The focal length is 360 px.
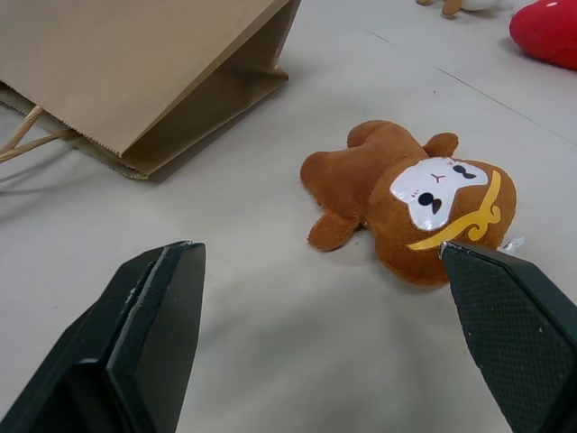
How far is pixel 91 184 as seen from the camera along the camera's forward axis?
0.197m

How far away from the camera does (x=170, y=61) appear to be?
17.9 centimetres

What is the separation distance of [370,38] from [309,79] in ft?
0.349

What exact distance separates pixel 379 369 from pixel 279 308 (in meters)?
0.048

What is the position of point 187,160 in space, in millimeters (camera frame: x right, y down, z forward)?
(-57, -34, 213)

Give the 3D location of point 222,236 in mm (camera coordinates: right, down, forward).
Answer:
(-31, 10, 181)

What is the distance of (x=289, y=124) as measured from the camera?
0.242 meters

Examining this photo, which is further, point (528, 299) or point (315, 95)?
point (315, 95)

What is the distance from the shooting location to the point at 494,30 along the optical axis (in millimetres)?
370

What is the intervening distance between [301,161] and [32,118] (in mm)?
149

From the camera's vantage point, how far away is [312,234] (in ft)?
0.583

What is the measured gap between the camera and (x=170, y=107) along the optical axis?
17.3 centimetres

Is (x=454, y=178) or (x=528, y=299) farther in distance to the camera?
(x=454, y=178)

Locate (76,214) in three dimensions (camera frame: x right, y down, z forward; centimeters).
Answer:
(-10.7, -0.2, 18.4)

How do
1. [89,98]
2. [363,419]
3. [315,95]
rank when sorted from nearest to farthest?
[363,419], [89,98], [315,95]

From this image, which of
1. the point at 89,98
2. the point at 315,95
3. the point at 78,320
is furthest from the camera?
the point at 315,95

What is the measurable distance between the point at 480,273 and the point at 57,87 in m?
0.212

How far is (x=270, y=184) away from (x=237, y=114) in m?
0.061

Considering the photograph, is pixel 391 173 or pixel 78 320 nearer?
pixel 78 320

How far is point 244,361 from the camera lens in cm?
13.8

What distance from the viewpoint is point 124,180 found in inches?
7.87

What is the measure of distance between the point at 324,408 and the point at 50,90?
203mm

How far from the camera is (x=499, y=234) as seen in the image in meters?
0.145
